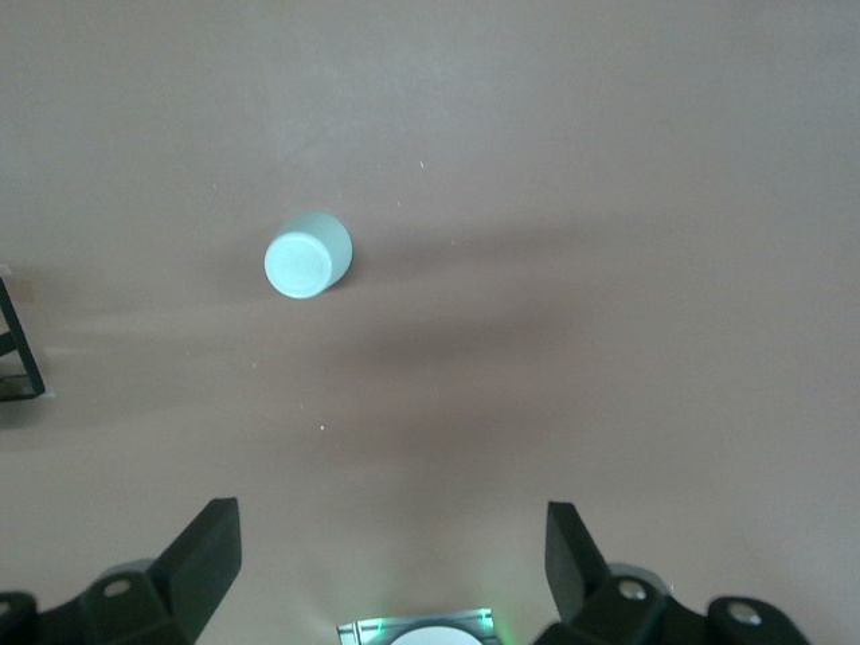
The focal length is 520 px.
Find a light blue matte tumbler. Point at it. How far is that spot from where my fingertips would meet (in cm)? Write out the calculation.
Where the fingertips would meet: pixel (399, 513), depth ≈ 16.4 cm
Light blue matte tumbler: pixel (309, 255), depth ≈ 43.0 cm
Ahead = object depth − fingertip depth = 43.0 − 16.4 = 26.6 cm
Right of the fingertips ≈ -9.1 cm
Down from the fingertips ≈ -11.7 cm
Distance = √(ahead² + right² + down²) = √(26.6² + (-9.1)² + (-11.7)²) = 30.5 cm
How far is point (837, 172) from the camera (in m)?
0.507
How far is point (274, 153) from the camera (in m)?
0.484
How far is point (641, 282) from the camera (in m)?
0.534
